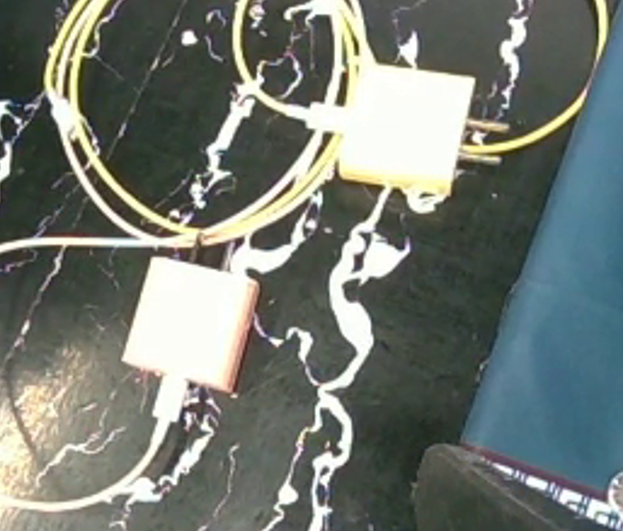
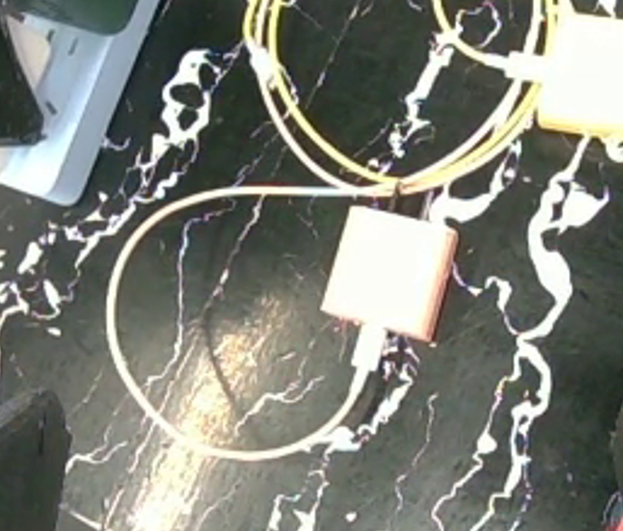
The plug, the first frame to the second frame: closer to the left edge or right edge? Right edge.
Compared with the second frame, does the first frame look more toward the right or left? Right.
